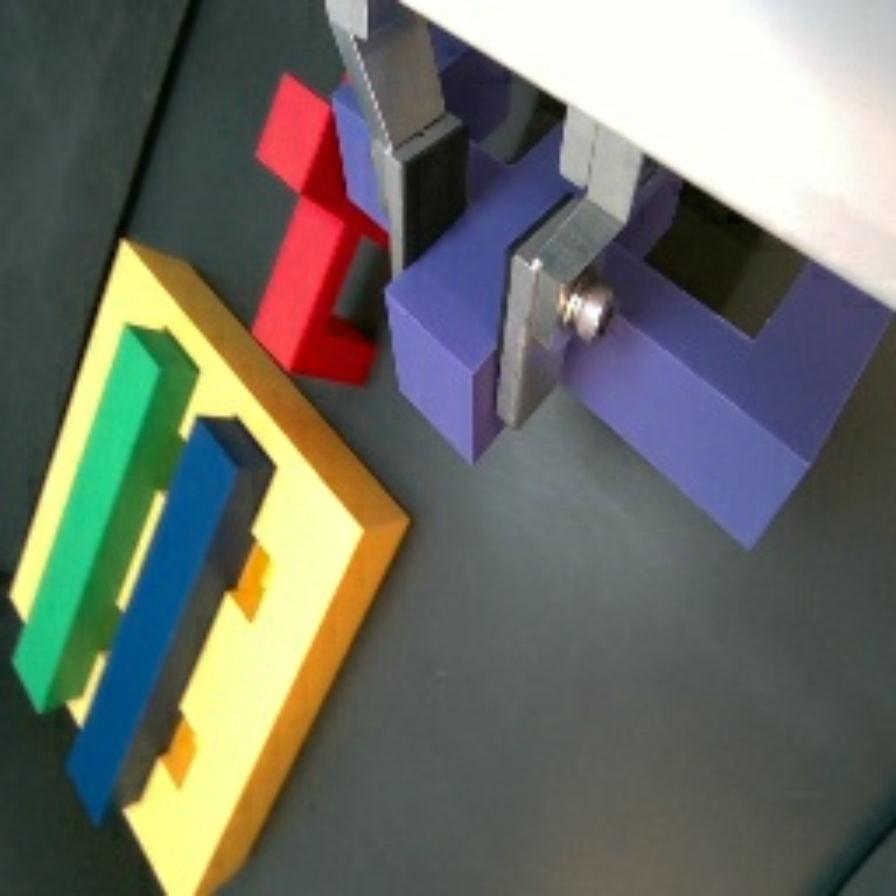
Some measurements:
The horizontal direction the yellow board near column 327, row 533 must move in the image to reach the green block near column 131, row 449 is left.
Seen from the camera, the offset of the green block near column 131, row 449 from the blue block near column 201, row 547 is 5.2 cm to the left, 3.9 cm up and 2.5 cm forward.
